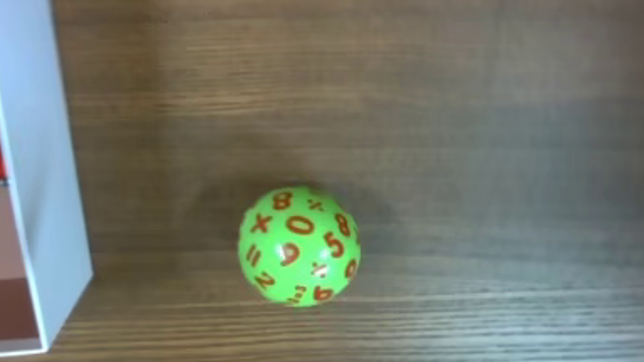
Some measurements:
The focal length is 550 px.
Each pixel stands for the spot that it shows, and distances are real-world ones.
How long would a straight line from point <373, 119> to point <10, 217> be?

approx. 22.3 cm

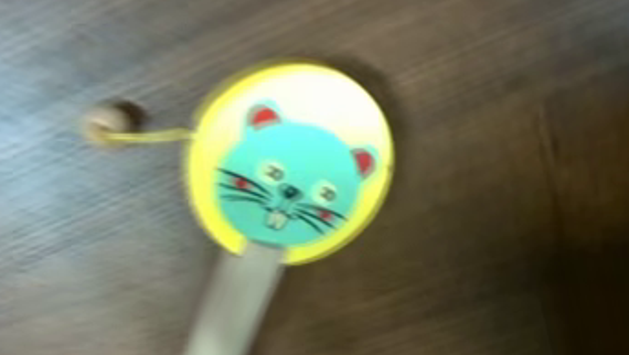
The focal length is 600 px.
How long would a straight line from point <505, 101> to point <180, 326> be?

approx. 10.8 cm

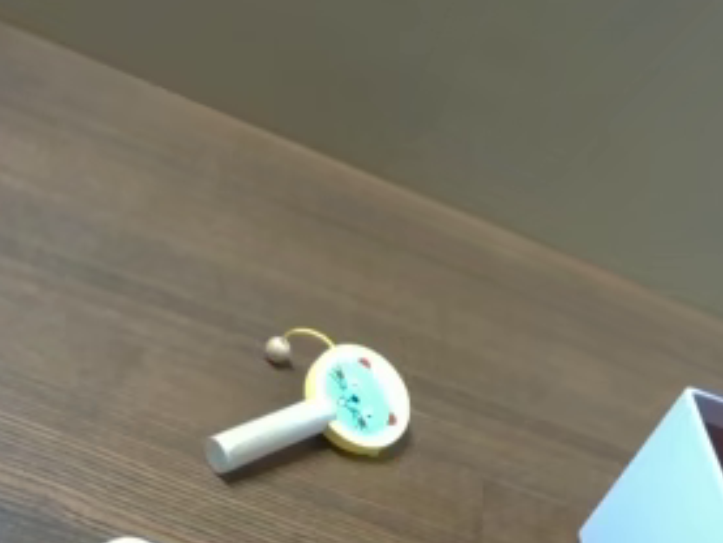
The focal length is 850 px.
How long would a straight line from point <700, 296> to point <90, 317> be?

approx. 45.8 cm

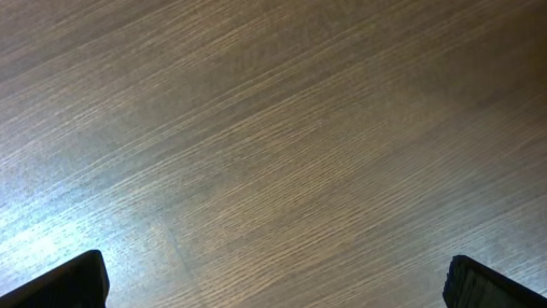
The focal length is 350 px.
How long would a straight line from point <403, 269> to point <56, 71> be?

approx. 35.5 cm

